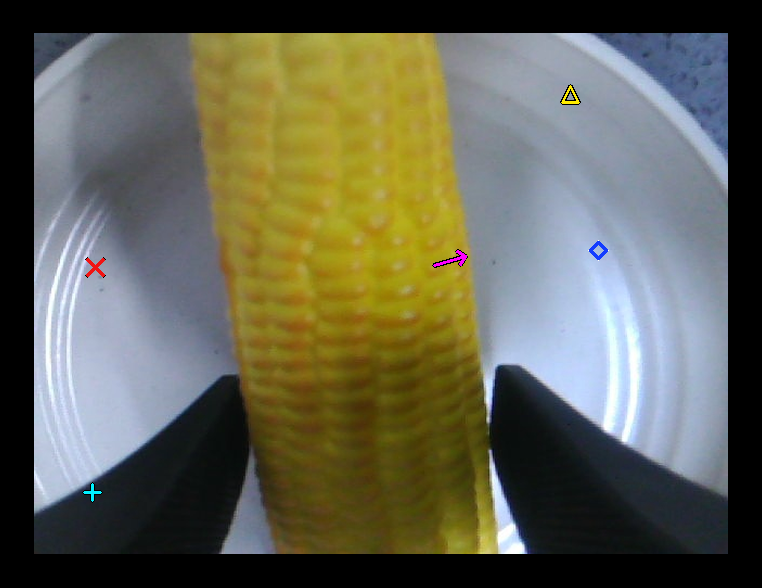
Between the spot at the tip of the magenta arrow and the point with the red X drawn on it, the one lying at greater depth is the point with the red X drawn on it.
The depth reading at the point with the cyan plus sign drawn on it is 7.4 cm.
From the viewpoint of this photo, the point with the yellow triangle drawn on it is 10.2 cm away.
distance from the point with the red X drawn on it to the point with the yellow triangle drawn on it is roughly 11.2 cm
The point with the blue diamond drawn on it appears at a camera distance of 11.7 cm.
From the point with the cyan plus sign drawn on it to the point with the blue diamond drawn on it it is 10.3 cm.
